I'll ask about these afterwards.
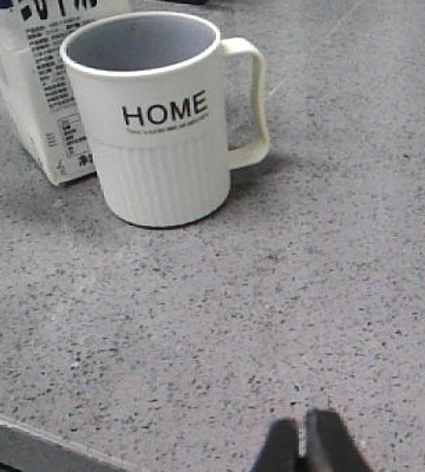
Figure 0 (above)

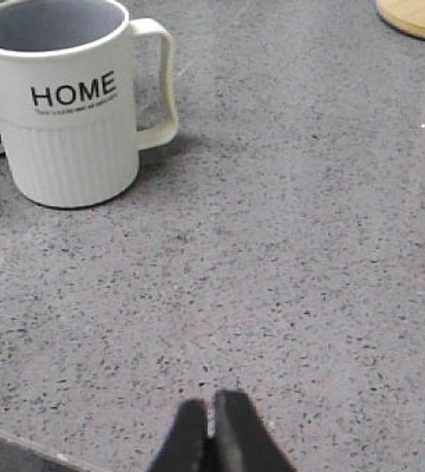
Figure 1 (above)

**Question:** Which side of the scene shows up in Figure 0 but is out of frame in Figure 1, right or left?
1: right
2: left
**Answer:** 2: left

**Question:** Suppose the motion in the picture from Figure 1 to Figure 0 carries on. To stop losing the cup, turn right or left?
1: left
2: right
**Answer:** 2: right

